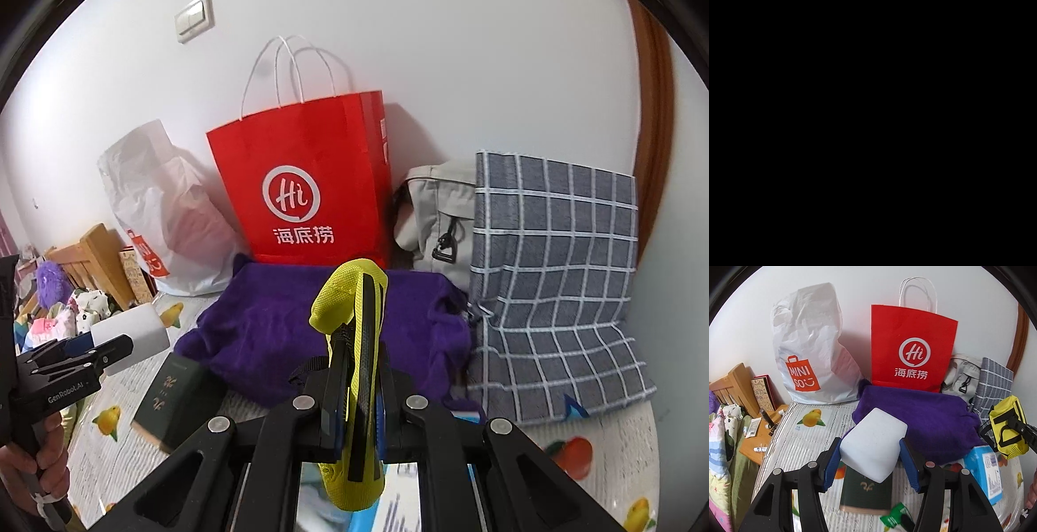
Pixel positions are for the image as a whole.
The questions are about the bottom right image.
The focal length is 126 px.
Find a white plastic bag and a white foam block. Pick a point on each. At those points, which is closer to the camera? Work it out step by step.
White plastic bag: pixel (811, 348), depth ~ 21.5 cm
White foam block: pixel (873, 448), depth ~ 10.2 cm
Compare the depths: 10.2 < 21.5
Answer: white foam block
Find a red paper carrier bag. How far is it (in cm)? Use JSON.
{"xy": [912, 348], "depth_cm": 28.2}
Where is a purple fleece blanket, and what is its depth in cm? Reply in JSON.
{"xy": [930, 417], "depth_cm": 33.8}
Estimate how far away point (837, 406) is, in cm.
36.5
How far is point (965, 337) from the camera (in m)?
0.32
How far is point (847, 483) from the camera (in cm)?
17.0
